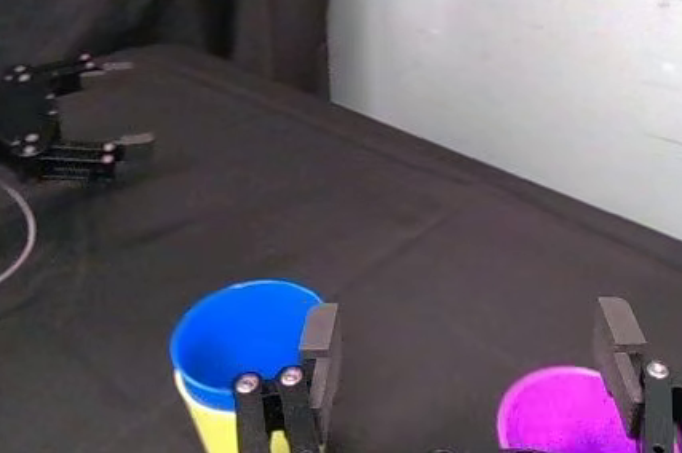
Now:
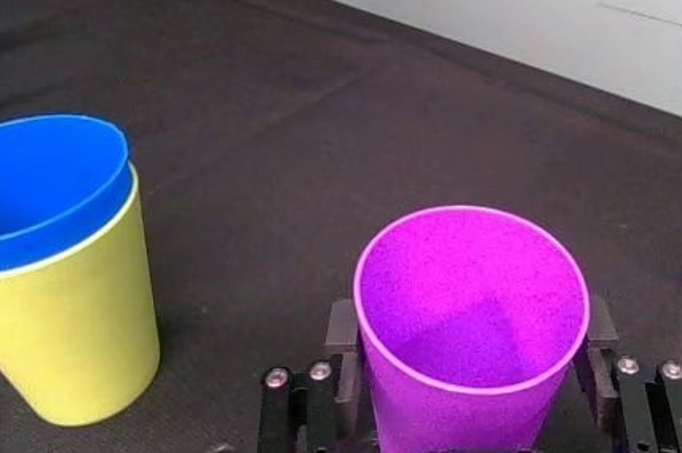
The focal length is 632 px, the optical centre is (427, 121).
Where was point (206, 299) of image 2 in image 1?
[352, 420]
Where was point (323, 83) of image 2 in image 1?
[419, 220]
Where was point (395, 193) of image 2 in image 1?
[492, 329]
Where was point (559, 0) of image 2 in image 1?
[610, 128]
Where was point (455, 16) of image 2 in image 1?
[512, 136]
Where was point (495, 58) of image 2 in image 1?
[564, 198]
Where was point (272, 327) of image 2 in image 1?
[408, 448]
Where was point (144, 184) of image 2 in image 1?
hidden
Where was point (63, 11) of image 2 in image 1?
[188, 143]
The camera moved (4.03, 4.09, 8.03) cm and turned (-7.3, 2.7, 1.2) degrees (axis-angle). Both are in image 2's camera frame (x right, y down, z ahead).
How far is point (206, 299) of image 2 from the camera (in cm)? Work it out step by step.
Same point in image 1: (352, 420)
Lens distortion: small
Without the rotation = (352, 420) rotated by (7.3, -2.7, -1.2) degrees = (331, 330)
Parallax in x = 331 - 206 = 125 px
Pixels from centre = 331 - 427 = -96 px
Depth = (focal length × move right - pixels from centre × move ahead) / parallax = (632 × 4.03 - (-96) × 8.03) / 125 = (2546.96 - (-770.88)) / 125 = 3317.84 / 125 = 26.5 cm
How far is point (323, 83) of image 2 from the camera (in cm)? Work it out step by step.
Same point in image 1: (419, 220)
Lens distortion: small
Without the rotation = (419, 220) rotated by (7.3, -2.7, -1.2) degrees = (391, 139)
Parallax in x = 391 - 323 = 68 px
Pixels from centre = 391 - 427 = -36 px
Depth = (focal length × move right - pixels from centre × move ahead) / parallax = (632 × 4.03 - (-36) × 8.03) / 68 = (2546.96 - (-289.08)) / 68 = 2836.04 / 68 = 41.7 cm
